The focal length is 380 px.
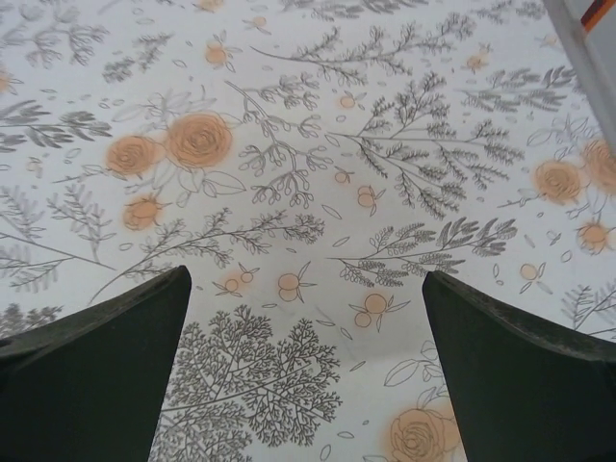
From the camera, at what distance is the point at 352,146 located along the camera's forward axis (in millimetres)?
234

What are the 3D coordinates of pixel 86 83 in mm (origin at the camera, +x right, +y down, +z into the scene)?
(-144, -94, 242)

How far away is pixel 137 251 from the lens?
20.6 cm

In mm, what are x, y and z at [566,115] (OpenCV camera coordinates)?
(170, -76, 249)

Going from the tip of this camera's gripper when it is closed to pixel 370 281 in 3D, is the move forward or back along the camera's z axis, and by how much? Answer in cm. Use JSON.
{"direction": "forward", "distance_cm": 5.7}

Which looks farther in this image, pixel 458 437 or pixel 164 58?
pixel 164 58

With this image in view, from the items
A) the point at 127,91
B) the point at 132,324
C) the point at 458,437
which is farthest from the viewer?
the point at 127,91

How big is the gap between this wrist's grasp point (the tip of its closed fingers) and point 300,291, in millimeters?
55

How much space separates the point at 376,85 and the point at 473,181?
8.9 cm

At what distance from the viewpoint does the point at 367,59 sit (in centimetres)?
25.8

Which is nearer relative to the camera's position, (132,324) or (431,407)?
(132,324)

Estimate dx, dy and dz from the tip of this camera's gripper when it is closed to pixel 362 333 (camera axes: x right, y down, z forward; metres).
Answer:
(0.029, 0.035, 0.047)

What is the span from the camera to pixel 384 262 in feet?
0.688

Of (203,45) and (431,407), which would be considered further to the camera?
(203,45)

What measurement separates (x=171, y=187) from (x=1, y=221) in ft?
0.310

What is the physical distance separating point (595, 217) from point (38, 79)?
0.357m

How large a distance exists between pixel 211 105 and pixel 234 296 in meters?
0.123

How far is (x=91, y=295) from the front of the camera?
0.198 meters

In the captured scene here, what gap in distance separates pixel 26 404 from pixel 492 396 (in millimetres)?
100

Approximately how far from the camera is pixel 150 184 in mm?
220

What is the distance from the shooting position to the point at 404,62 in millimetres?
258

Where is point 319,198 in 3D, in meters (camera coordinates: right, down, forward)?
(0.005, -0.018, 0.221)

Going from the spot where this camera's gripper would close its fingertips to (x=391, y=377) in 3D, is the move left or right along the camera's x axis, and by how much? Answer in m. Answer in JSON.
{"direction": "right", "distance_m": 0.043}

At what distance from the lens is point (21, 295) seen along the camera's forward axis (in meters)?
0.196

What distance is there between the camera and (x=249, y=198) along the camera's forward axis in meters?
0.219

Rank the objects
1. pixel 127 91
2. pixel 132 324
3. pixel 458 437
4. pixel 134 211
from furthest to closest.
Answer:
1. pixel 127 91
2. pixel 134 211
3. pixel 458 437
4. pixel 132 324

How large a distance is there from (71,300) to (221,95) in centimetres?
14.8
